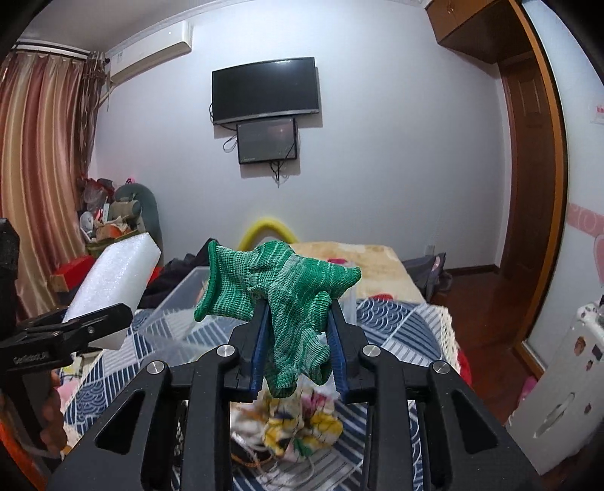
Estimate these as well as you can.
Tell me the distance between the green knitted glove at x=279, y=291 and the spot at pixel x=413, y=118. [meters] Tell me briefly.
Best guess: 1.78 metres.
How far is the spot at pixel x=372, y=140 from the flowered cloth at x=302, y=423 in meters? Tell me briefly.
Roughly 1.63 metres.
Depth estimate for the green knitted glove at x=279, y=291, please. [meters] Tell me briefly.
0.11 metres, roughly.
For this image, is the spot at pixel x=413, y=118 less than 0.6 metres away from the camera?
no
